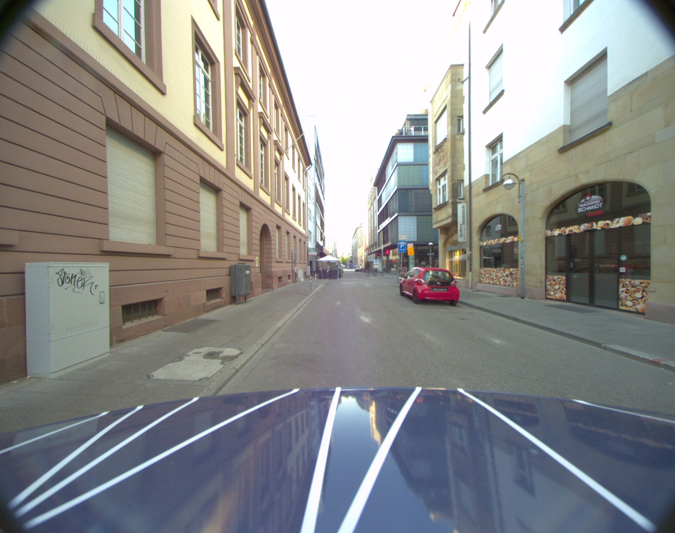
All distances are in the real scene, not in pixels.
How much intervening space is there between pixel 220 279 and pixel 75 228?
175 inches

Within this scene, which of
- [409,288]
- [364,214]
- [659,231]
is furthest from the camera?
[364,214]

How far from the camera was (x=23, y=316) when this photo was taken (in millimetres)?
2928

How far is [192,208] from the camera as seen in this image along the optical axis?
6566mm

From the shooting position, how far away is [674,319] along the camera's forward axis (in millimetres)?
5100

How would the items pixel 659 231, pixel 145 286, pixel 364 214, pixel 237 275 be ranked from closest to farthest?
pixel 145 286 < pixel 659 231 < pixel 237 275 < pixel 364 214

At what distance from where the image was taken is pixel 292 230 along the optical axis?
64.0 feet

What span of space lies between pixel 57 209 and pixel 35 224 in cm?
37

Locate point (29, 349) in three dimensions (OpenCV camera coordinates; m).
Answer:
(-3.85, 1.00, 2.94)

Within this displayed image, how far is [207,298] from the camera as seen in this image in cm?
744

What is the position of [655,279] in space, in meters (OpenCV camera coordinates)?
(7.24, 0.23, 5.42)

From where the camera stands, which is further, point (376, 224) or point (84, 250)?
point (376, 224)

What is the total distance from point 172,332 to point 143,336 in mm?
792

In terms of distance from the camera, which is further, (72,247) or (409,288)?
(409,288)

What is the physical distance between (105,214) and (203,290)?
308 cm

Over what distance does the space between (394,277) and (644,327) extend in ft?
74.1

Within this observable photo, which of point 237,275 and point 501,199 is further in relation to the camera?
point 501,199

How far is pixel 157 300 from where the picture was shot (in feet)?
17.0

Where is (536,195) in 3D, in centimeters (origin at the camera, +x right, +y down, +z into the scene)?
(725, -270, 869)

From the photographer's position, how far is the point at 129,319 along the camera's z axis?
4732 mm

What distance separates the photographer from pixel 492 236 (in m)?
12.6

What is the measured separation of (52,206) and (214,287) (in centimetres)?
435

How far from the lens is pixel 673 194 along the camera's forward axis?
513cm
